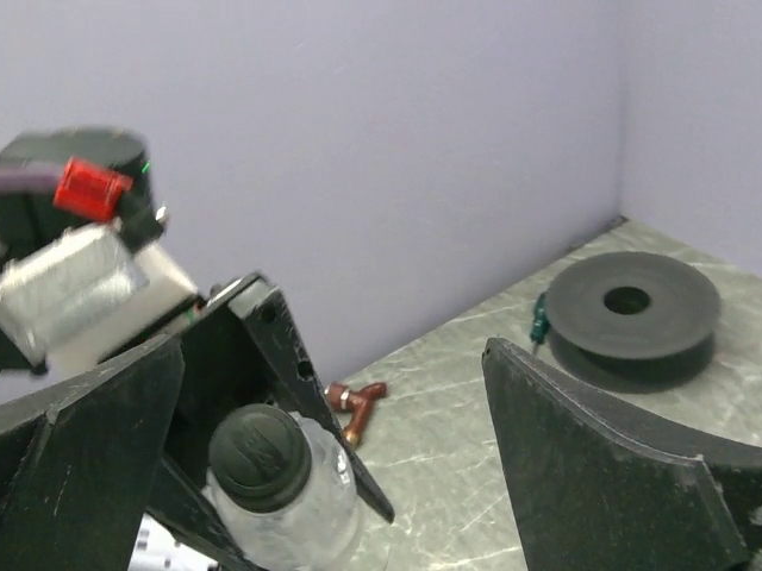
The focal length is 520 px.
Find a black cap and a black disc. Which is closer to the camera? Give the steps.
Black cap: at (257, 452), depth ≈ 15.6 cm
Black disc: at (632, 302), depth ≈ 66.9 cm
Depths: 15.6 < 66.9
Closer to the camera: black cap
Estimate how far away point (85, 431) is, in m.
0.097
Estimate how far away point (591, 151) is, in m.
0.813
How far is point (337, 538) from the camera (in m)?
0.193
